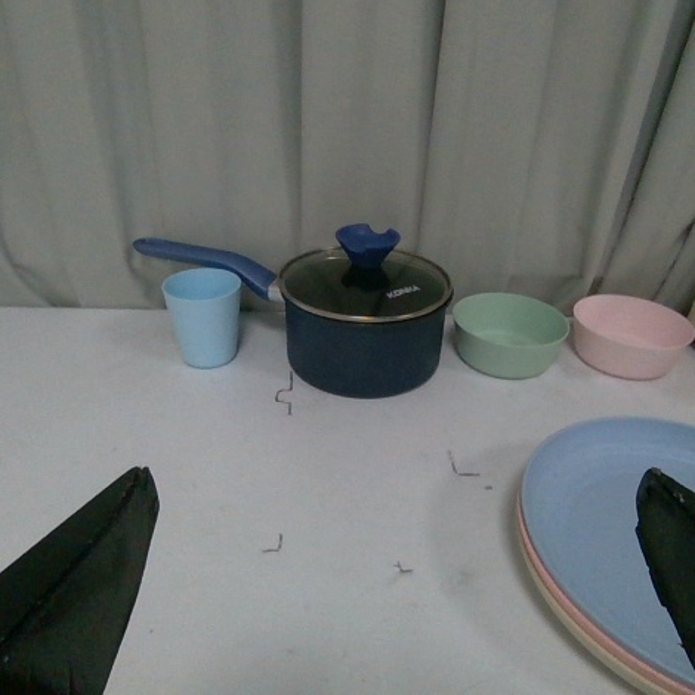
Q1. Estimate the physical length of the pot lid from the picture. Report lengths in cm. Tell me briefly.
A1. It's about 16.3 centimetres long.

Q2. How far is the pot lid from where the picture was taken in cm? Tell me briefly.
A2. Its depth is about 56.5 centimetres.

Q3. what is distance of the light blue plate to the camera
Report lengths in cm. Tell me briefly.
A3. It's about 45.7 centimetres away.

Q4. Determine the distance from the pot lid at 346,281 to the light blue plate at 586,472. Report lengths in cm. Tell me briefly.
A4. approx 26.6 centimetres

